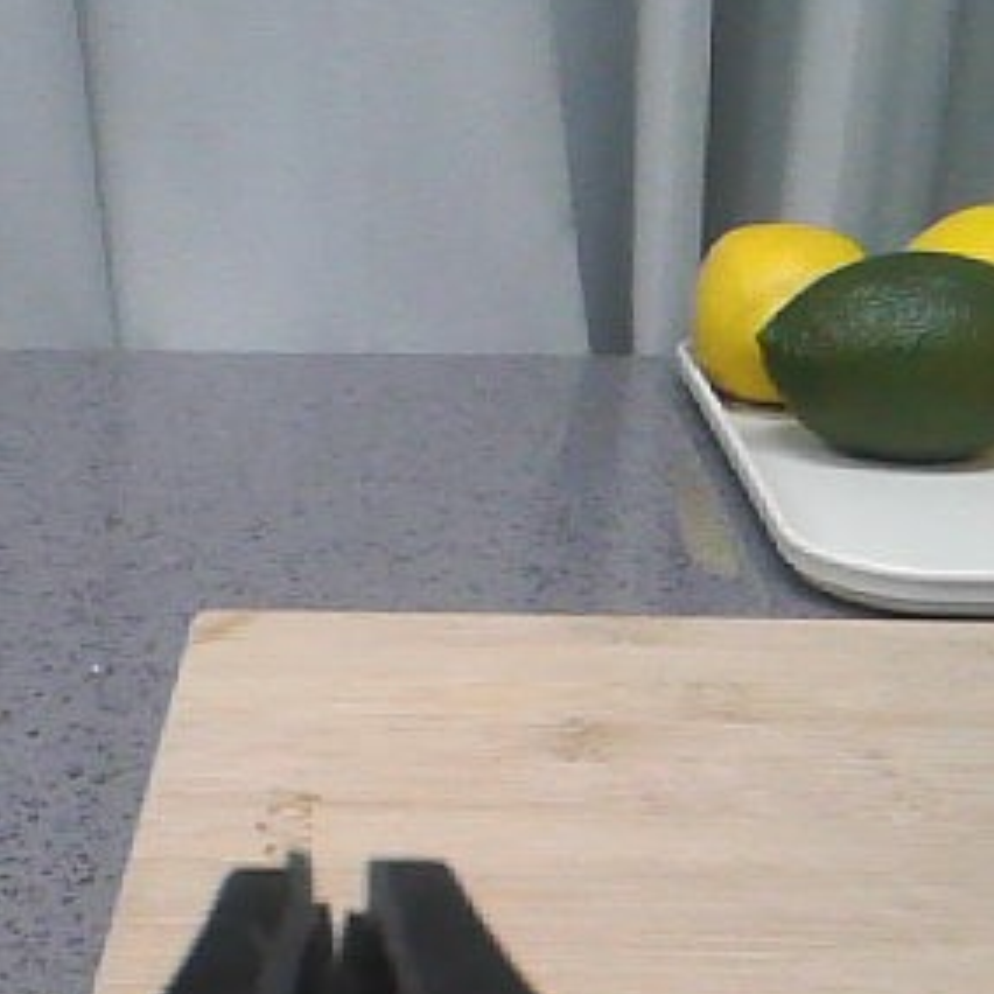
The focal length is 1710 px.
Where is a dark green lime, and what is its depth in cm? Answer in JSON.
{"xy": [911, 355], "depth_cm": 51.0}
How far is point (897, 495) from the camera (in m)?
0.514
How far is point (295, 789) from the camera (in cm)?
30.9
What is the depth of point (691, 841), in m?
0.293
